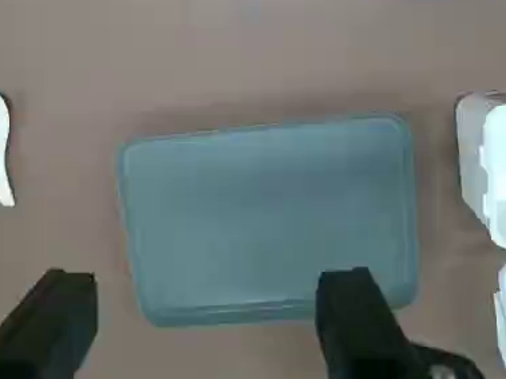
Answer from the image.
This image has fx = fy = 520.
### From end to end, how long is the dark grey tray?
355 millimetres

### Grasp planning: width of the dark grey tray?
250 millimetres

